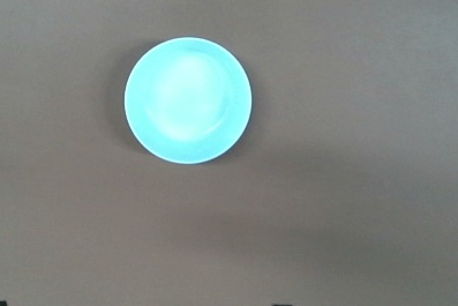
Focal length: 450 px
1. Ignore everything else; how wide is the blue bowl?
Somewhere near 122 millimetres.
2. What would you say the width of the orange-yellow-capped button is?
This photo doesn't show any orange-yellow-capped button.
